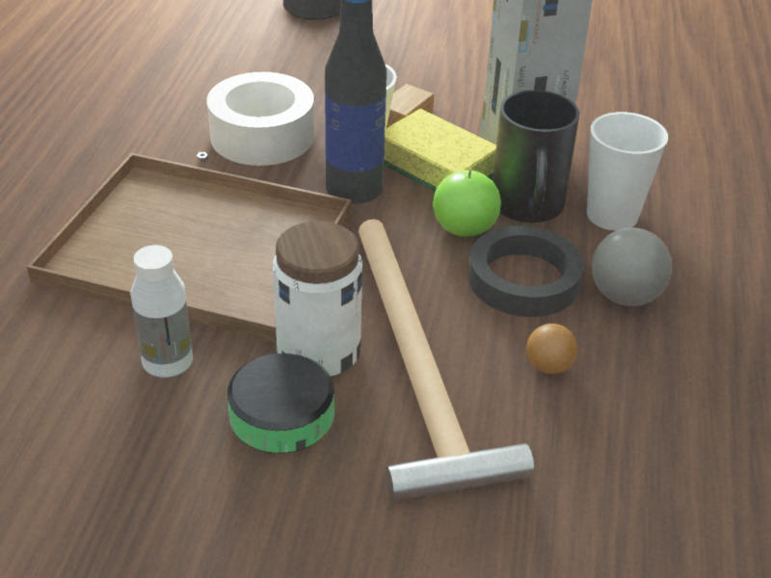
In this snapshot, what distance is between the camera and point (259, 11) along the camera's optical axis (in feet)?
4.717

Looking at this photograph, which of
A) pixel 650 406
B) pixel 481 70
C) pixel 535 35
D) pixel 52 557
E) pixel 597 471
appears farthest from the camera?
pixel 481 70

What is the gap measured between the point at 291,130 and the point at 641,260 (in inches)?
15.87

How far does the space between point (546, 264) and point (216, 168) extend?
36.8cm

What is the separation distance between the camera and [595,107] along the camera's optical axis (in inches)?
50.17

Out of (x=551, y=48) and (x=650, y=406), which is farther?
(x=551, y=48)

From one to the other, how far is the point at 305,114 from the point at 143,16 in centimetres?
38.6

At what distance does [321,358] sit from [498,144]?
1.022 feet

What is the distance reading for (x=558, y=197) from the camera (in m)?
1.090

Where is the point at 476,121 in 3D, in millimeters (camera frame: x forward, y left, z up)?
(1243, -104, 191)

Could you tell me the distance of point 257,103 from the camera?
122.2 cm

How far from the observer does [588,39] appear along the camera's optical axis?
140.2 centimetres

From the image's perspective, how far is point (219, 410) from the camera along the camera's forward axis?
89.2 cm

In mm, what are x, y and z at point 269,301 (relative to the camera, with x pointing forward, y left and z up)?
(993, 106, -11)

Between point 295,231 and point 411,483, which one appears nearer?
point 411,483

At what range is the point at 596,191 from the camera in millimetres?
1073

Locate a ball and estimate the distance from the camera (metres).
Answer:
(631, 267), 0.958 metres

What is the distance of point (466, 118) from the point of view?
124.7cm
